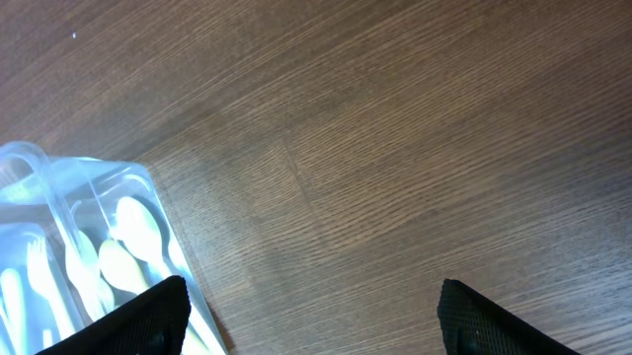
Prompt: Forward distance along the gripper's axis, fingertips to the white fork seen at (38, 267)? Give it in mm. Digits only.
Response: 173

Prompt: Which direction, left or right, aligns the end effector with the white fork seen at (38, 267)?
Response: left

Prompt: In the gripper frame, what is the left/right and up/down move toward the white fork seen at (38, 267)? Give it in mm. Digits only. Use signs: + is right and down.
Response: [-272, 140]

